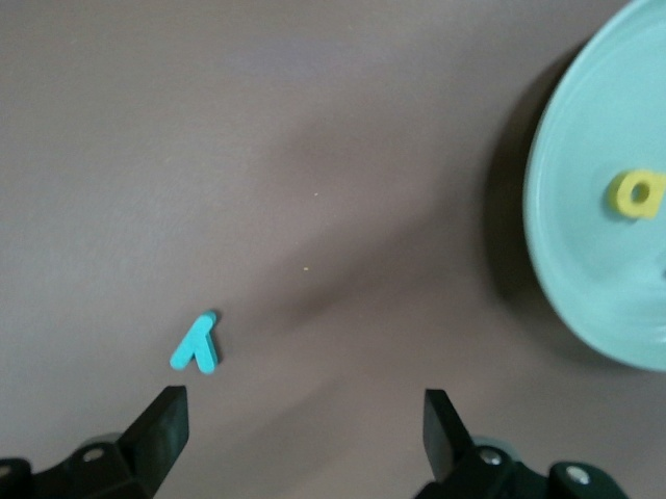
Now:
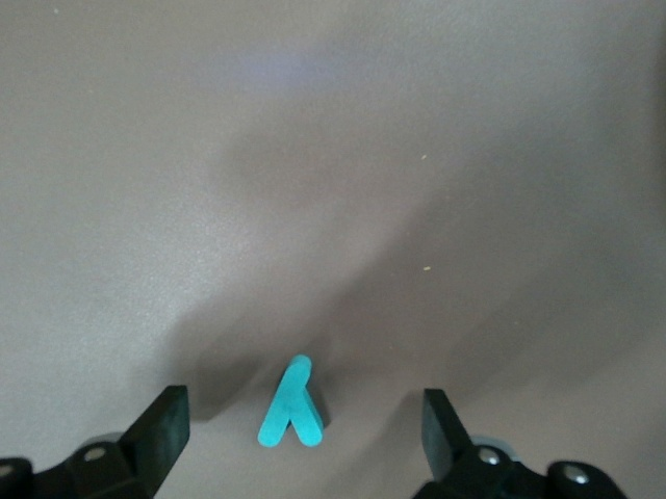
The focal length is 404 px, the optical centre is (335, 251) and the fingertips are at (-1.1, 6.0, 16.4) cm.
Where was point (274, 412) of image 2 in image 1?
[183, 346]
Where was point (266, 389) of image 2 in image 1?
[182, 330]
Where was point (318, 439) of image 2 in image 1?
[212, 369]
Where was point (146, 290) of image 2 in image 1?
[107, 248]
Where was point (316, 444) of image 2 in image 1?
[210, 373]
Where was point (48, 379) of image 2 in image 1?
[25, 297]
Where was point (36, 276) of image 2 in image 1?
[28, 221]
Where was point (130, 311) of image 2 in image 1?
[93, 260]
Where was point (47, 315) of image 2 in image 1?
[31, 250]
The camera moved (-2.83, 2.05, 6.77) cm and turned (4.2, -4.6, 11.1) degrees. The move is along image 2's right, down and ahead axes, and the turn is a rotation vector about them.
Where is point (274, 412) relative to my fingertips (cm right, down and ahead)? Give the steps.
Match in image 1: (183, 346)
Lens distortion: small
Corrected for the turn = (183, 346) rotated by (-4.2, 4.6, -11.1) degrees = (240, 399)
Disparity in x = 240 - 274 = -34 px
Pixels from centre = 240 - 335 = -95 px
Depth = (focal length * move right - pixels from centre * move ahead) / disparity = (404 * (-2.83) - (-95) * 6.77) / (-34) = (-1143.32 - (-643.15)) / (-34) = -500.17 / (-34) = 14.7 cm
Right of the camera = (x - centre x) * depth / focal length = (274 - 335) * 14.7 / 404 = -2.2 cm
Down from the camera = (y - centre y) * depth / focal length = (412 - 251) * 14.7 / 404 = 5.9 cm
Offset = (right, down, depth) - fingertips = (-2.2, 5.9, 14.7) - (-1.1, 6.0, 16.4) = (-1.1, -0.1, -1.7) cm
Would closing now pinch that exact spot? yes
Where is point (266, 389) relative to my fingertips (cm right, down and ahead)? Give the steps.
Match in image 1: (182, 330)
Lens distortion: small
Corrected for the turn = (182, 330) rotated by (-4.2, 4.6, -11.1) degrees = (236, 384)
Disparity in x = 236 - 266 = -30 px
Pixels from centre = 236 - 335 = -99 px
Depth = (focal length * move right - pixels from centre * move ahead) / disparity = (404 * (-2.83) - (-99) * 6.77) / (-30) = (-1143.32 - (-670.23)) / (-30) = -473.09 / (-30) = 15.8 cm
Right of the camera = (x - centre x) * depth / focal length = (266 - 335) * 15.8 / 404 = -2.7 cm
Down from the camera = (y - centre y) * depth / focal length = (389 - 251) * 15.8 / 404 = 5.4 cm
Offset = (right, down, depth) - fingertips = (-2.7, 5.4, 15.8) - (-1.1, 6.0, 16.4) = (-1.6, -0.6, -0.6) cm
Would closing now pinch that exact spot? yes
